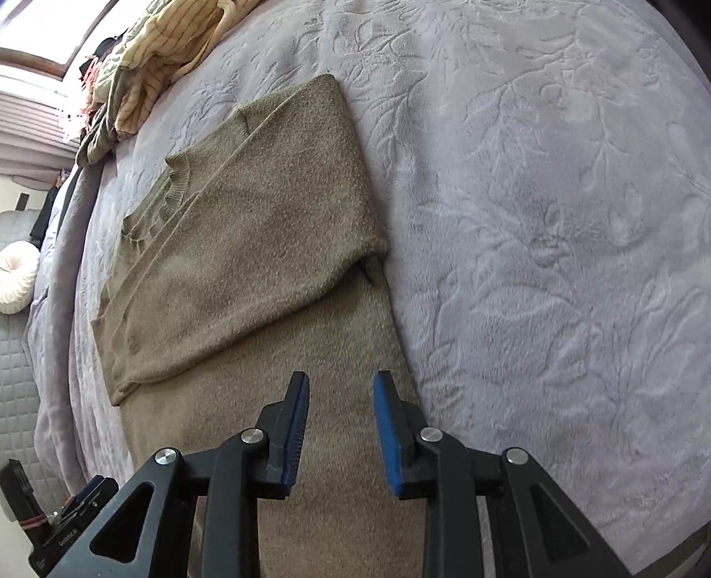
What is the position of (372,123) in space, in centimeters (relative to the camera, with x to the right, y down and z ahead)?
(1.2, -10.6, 16.6)

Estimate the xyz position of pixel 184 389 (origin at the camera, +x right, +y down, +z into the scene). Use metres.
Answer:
(-0.146, 0.084, 0.207)

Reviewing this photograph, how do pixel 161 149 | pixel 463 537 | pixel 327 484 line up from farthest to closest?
pixel 161 149
pixel 327 484
pixel 463 537

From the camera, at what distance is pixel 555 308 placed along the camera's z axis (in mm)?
106

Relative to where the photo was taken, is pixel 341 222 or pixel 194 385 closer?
pixel 341 222

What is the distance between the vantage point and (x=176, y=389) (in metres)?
0.213

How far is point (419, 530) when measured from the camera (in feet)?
0.353

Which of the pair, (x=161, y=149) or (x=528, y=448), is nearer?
(x=528, y=448)

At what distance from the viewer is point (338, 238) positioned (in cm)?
15.7

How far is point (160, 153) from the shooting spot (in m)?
0.273

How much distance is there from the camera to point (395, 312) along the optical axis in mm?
148

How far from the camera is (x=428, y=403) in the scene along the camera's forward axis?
0.130 meters

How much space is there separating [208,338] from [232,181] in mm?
124

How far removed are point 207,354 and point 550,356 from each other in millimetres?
218

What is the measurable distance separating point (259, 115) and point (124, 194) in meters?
0.299

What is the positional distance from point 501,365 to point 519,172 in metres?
0.092

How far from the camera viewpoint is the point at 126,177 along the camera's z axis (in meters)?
0.337
